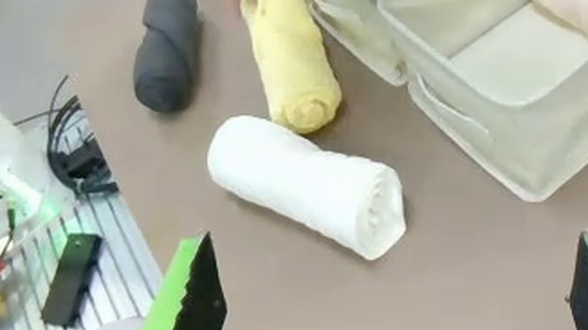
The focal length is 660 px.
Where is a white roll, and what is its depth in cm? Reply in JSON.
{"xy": [343, 197], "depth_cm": 57.4}
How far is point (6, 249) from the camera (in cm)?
91.1
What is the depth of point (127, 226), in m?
0.910
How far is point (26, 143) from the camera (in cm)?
97.1
